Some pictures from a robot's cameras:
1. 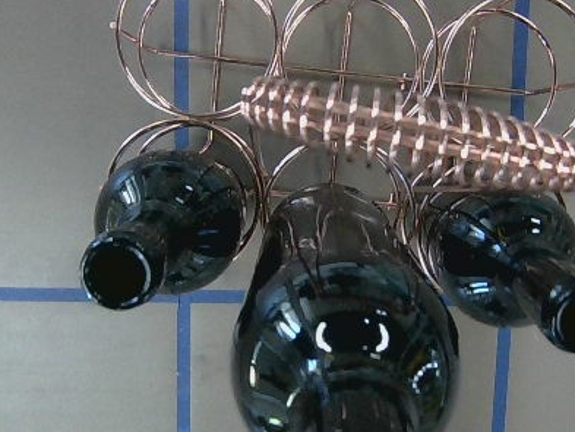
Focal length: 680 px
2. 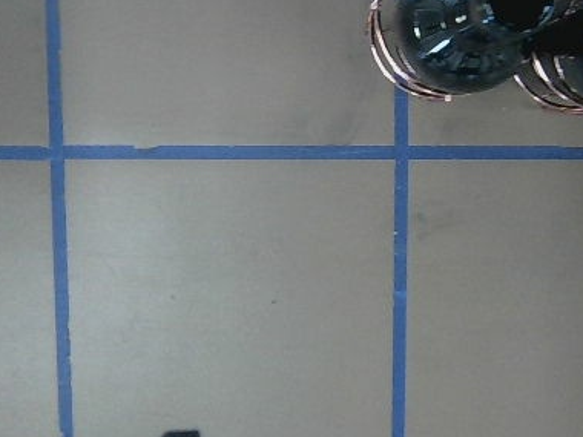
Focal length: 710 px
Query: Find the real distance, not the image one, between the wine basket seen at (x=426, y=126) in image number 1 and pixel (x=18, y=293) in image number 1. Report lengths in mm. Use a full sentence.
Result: The 3D distance between the wine basket seen at (x=426, y=126) in image number 1 and pixel (x=18, y=293) in image number 1 comes to 412 mm.
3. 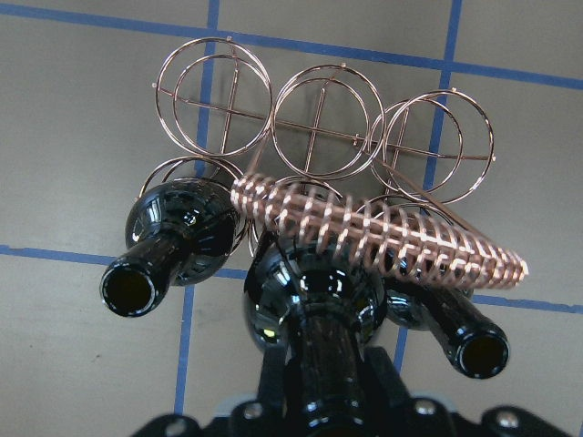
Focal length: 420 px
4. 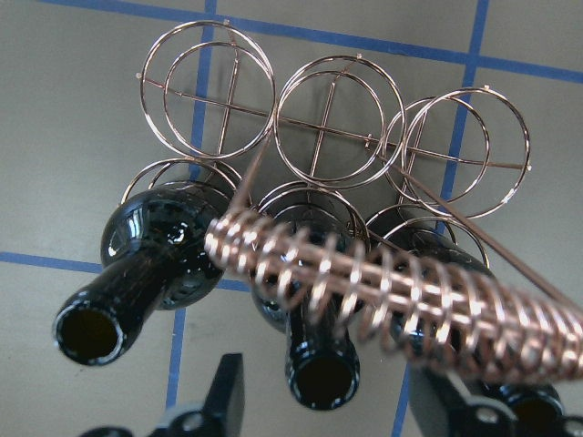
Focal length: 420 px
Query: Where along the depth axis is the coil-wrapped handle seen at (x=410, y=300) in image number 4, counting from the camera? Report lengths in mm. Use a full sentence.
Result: Seen from the camera, the coil-wrapped handle seen at (x=410, y=300) in image number 4 lies at a depth of 86 mm.
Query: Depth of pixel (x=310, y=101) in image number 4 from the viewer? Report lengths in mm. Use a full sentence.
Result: The z-distance from the camera to pixel (x=310, y=101) in image number 4 is 384 mm.
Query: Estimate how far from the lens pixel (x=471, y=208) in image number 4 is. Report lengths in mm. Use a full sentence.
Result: Pixel (x=471, y=208) in image number 4 appears at a camera distance of 405 mm.
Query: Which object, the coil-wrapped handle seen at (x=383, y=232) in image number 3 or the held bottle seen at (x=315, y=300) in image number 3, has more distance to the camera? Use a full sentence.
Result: Measured from the camera, the farther of the coil-wrapped handle seen at (x=383, y=232) in image number 3 and the held bottle seen at (x=315, y=300) in image number 3 is the held bottle.
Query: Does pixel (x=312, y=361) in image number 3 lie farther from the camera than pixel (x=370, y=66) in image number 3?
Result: no
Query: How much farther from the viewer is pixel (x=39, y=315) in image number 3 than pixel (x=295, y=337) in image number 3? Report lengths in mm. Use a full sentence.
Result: Relative to pixel (x=295, y=337) in image number 3, pixel (x=39, y=315) in image number 3 is further back by 289 mm.
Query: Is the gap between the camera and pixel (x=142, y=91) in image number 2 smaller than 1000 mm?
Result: yes
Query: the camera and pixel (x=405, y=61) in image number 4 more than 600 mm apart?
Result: no
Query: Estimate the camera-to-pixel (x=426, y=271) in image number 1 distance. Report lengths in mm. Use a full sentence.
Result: Measured from the camera, pixel (x=426, y=271) in image number 1 is 364 mm away.
